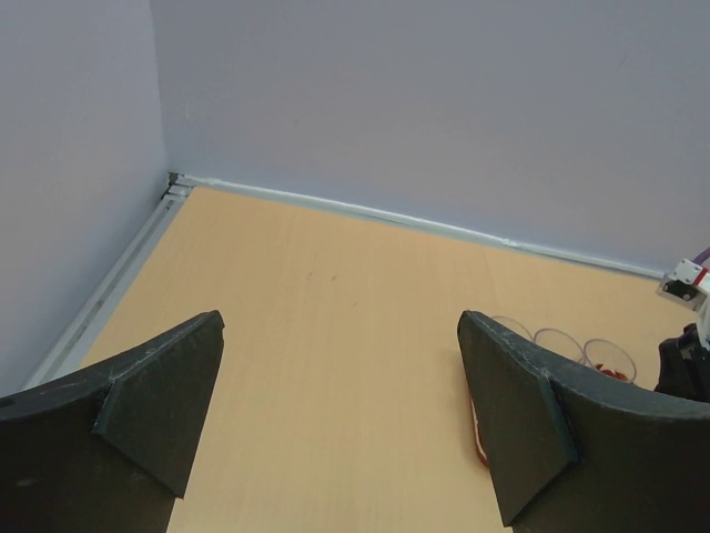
Prompt: depth of the surface at x=609, y=17
[a] 3.331 meters
[b] 1.009 meters
[c] 1.833 meters
[d] 0.555 meters
Response: d

Prompt: Is it the surface at x=41, y=486 or the surface at x=464, y=259 that's closer to the camera?
[a] the surface at x=464, y=259
[b] the surface at x=41, y=486
Response: b

Prompt: please estimate depth for the surface at x=609, y=321
[a] 1.166 meters
[b] 0.679 meters
Response: b

